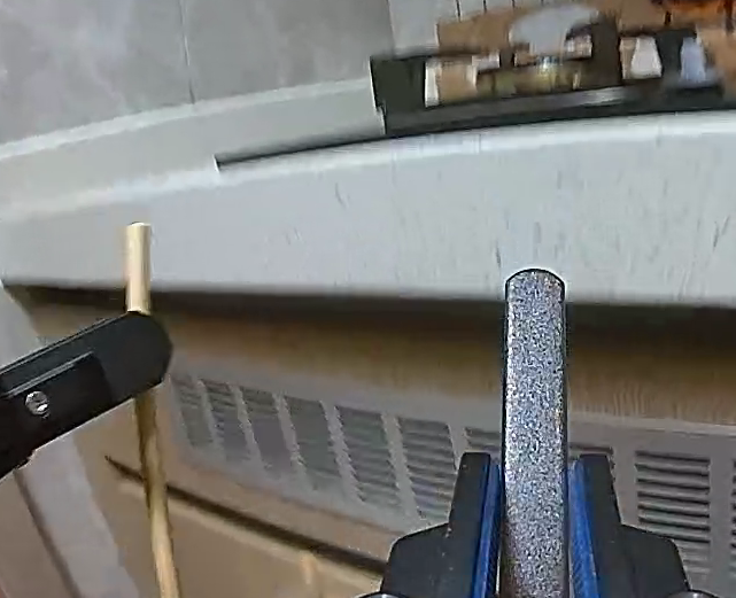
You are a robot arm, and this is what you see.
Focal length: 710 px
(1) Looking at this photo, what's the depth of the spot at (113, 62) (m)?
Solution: It's about 0.621 metres away.
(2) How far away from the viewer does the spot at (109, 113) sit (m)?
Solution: Somewhere near 0.626 metres.
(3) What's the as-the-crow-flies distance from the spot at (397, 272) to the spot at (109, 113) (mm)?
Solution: approx 478 millimetres
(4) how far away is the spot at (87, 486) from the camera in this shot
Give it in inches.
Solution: About 24.3 inches.
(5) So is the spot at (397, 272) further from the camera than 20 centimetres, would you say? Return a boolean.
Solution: True
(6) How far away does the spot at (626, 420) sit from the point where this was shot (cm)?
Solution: I'd estimate 24.6 centimetres.
